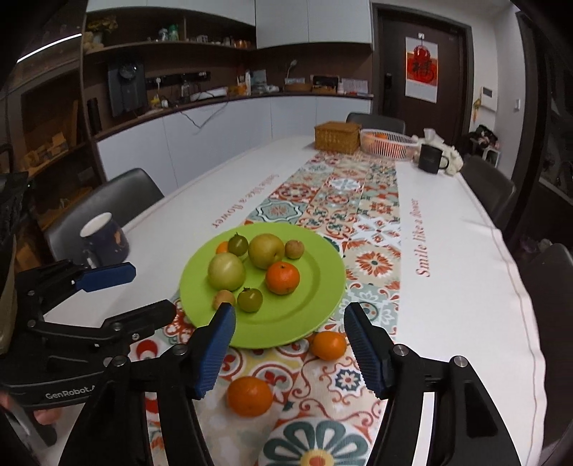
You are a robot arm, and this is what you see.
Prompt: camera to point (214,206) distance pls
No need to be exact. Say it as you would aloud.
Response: Nineteen inches

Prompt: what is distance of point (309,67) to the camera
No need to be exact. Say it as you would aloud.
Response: Sixty-two inches

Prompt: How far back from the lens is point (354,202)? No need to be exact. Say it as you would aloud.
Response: Eighteen inches

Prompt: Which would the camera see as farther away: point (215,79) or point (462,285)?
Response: Point (215,79)

